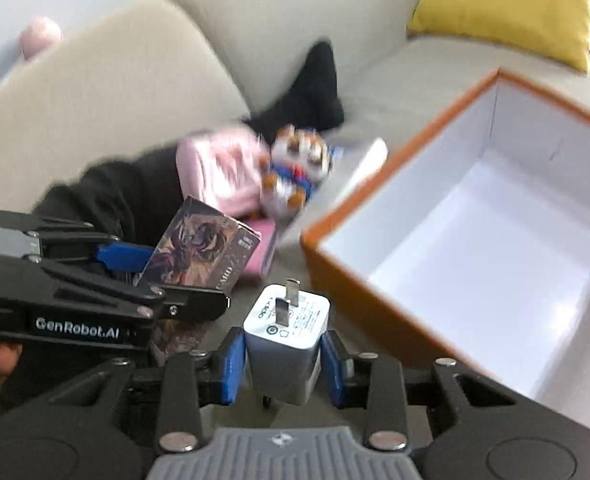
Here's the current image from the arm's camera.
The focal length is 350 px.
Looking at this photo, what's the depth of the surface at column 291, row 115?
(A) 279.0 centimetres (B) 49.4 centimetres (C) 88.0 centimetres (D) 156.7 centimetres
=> (B) 49.4 centimetres
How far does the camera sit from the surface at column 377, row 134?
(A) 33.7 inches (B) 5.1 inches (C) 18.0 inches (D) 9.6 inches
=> (C) 18.0 inches
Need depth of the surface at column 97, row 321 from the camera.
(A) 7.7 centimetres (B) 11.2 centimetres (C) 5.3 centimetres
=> (B) 11.2 centimetres
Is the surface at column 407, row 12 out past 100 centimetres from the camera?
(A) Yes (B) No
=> (B) No
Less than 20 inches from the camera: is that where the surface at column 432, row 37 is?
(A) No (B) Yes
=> (A) No
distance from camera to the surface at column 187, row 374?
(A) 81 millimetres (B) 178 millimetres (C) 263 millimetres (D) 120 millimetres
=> (A) 81 millimetres
